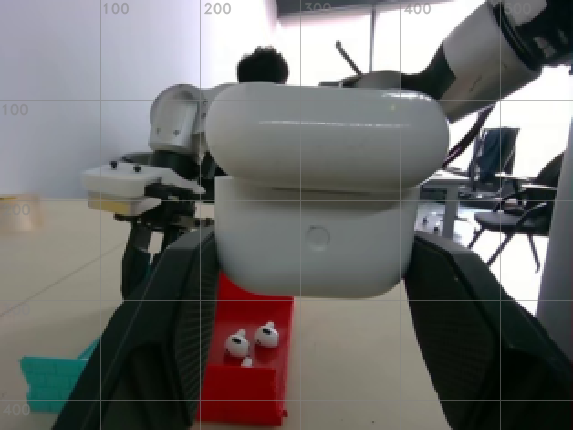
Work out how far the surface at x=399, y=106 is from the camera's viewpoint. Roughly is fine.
Around 7cm.
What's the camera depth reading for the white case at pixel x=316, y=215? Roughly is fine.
Somewhere near 8cm.
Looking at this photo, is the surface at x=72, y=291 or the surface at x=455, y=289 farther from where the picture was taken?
the surface at x=72, y=291
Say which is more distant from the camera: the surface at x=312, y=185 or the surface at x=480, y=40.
The surface at x=480, y=40 is farther.
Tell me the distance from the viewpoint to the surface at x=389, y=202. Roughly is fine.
8cm, roughly.
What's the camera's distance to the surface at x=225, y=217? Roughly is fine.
It's roughly 9cm from the lens.
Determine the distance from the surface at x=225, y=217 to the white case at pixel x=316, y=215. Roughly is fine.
I'd say 2cm.
